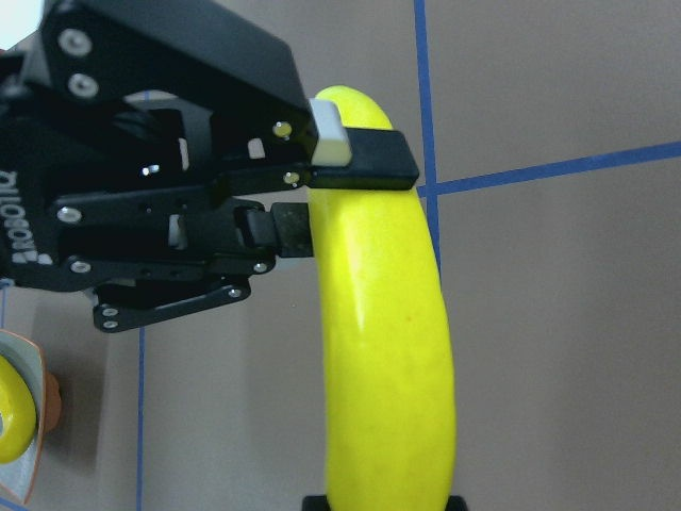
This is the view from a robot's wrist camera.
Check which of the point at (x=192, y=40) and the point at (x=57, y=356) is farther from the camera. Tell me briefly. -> The point at (x=57, y=356) is the farther one.
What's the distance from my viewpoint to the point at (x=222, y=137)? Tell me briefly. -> About 14.3 centimeters from the camera.
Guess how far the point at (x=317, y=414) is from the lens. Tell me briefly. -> That's 46.2 centimeters.
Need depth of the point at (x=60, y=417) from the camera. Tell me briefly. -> That's 71.2 centimeters.
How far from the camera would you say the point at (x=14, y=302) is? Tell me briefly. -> Close to 82.6 centimeters.
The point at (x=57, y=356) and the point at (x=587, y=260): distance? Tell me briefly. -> Straight line: 72.7 centimeters.
